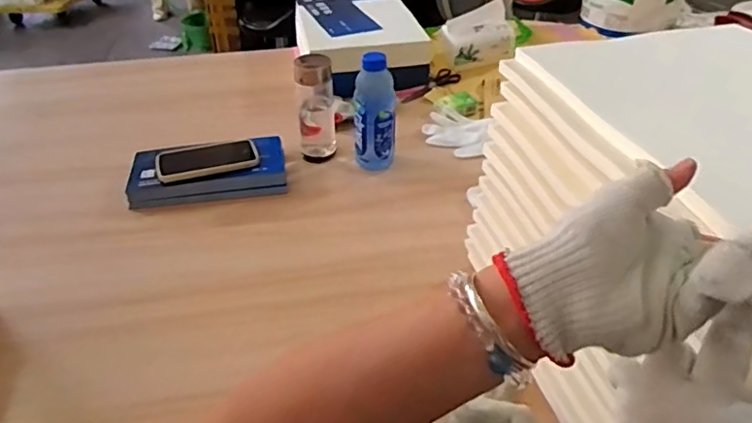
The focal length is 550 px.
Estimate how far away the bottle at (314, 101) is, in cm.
97.5
